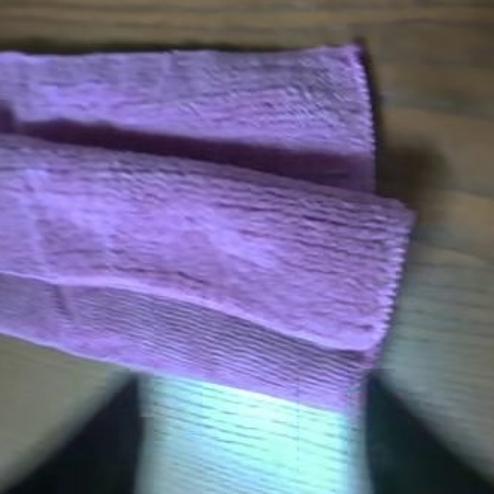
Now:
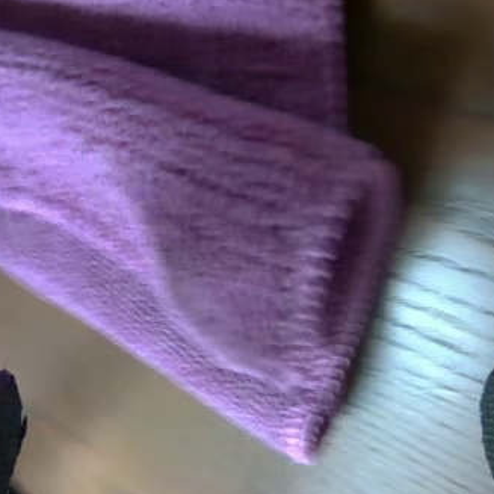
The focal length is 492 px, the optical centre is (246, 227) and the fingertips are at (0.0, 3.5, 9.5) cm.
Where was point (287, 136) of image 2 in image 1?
[373, 200]
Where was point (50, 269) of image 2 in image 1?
[121, 329]
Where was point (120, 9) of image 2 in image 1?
[240, 141]
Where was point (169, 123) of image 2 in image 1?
[304, 197]
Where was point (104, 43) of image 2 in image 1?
[231, 161]
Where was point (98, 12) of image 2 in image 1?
[222, 142]
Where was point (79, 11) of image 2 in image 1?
[205, 141]
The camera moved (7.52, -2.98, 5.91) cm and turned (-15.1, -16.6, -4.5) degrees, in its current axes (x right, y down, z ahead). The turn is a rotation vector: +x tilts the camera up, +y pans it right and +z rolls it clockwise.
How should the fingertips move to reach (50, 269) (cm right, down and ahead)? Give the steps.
Match in image 1: (121, 329)
Lens distortion: small
With the camera's turn undone = (121, 329) rotated by (15.1, 16.6, 4.5) degrees = (265, 192)
Shift in x = 265 − 50 = 215 px
Pixels from centre = 265 − 246 = 19 px
Depth = (focal length × move right − pixels from centre × move ahead) ÷ shift = (492 × 7.52 − 19 × 5.91) ÷ 215 = (3699.84 − 112.29) ÷ 215 = 3587.55 ÷ 215 = 16.7 cm
Right of the camera = (x − centre x) × depth ÷ focal length = (50 − 246) × 16.7 ÷ 492 = -6.7 cm
Down from the camera = (y − centre y) × depth ÷ focal length = (269 − 227) × 16.7 ÷ 492 = 1.4 cm
From the fingertips = (right, down, depth) − fingertips = (-6.7, 1.4, 16.7) − (0.0, 3.5, 9.5) = (-6.7, -2.1, 7.2) cm
Would closing now pinch that exact spot? no
